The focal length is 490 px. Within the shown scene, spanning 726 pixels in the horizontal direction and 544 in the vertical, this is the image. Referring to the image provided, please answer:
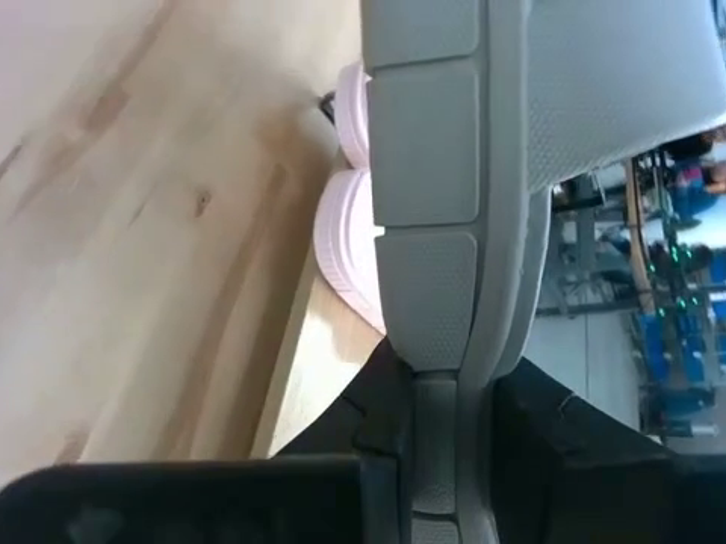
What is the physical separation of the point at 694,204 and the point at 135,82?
3.96 meters

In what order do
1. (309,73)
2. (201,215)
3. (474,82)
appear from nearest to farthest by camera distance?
1. (474,82)
2. (201,215)
3. (309,73)

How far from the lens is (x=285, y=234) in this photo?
346mm

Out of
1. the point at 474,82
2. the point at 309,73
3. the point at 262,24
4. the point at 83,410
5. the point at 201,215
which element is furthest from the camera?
the point at 309,73

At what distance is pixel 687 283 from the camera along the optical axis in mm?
3062

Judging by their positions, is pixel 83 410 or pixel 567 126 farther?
pixel 83 410

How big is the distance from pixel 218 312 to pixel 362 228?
0.10 m

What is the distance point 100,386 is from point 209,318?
0.07m

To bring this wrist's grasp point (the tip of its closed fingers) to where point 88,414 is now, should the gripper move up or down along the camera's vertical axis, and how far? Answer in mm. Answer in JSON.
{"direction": "down", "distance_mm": 45}

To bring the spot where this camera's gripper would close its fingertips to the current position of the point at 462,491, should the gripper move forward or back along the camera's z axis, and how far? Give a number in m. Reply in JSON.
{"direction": "back", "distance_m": 0.023}

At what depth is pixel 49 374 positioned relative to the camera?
21.8 cm

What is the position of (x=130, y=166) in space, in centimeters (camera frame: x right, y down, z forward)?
(-11.7, -5.4, 26.1)

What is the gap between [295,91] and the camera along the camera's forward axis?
0.38m

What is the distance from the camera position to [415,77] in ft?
0.25

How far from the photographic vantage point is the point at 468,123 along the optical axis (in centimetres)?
7.6

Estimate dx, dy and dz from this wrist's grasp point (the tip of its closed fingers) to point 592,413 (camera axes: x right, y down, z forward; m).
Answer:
(0.013, 0.002, -0.040)

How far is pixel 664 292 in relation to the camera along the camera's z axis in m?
3.02

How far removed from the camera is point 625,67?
76 millimetres

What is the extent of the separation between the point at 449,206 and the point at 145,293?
219 mm

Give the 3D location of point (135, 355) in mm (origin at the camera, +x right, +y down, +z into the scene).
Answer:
(-110, 41, 249)

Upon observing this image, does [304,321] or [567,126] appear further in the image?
[304,321]

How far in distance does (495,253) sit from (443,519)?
1.90 inches

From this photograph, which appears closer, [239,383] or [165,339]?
[165,339]

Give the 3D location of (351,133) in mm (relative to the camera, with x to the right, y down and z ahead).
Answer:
(-6, -87, 312)

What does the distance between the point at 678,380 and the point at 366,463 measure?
17.926ft

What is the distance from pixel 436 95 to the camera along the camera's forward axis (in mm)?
77

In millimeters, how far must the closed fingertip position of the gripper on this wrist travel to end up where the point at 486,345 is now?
27
